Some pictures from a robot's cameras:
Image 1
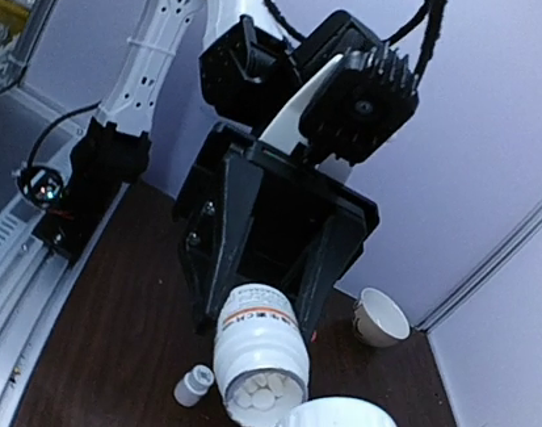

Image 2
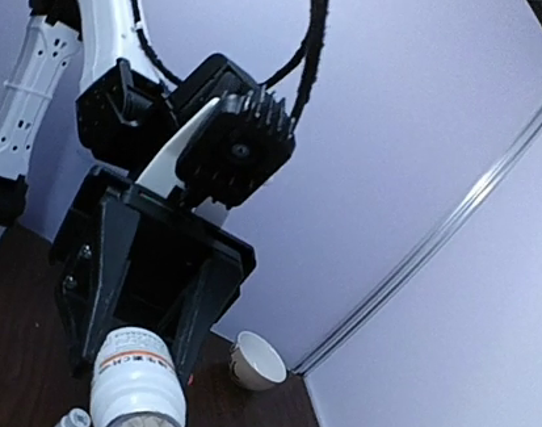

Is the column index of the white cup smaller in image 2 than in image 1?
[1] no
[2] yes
[2] yes
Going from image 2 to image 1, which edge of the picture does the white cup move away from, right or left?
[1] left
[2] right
[1] left
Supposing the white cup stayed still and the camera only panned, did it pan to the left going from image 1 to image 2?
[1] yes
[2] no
[2] no
